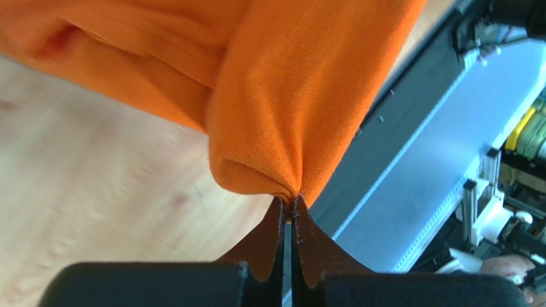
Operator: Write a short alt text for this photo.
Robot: A gripper pinches the end of a bright orange cloth above a pale wood-look surface.
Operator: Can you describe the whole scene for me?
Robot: Dark gripper fingers hold a piece of orange fabric that stretches up to the top of the picture. Beneath it is a light surface with a wood-like look, bordered by a dark edge on the right. Beyond that edge are a bluish-grey surface and some cluttered equipment.
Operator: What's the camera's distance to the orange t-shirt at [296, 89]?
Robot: Roughly 13.6 cm.
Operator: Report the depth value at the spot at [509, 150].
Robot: That's 363.8 cm.
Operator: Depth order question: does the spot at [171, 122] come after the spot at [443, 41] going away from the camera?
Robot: no
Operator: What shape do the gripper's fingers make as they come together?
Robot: A pointed, triangular tip
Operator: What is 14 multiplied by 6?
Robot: 14 multiplied by 6 is 84.
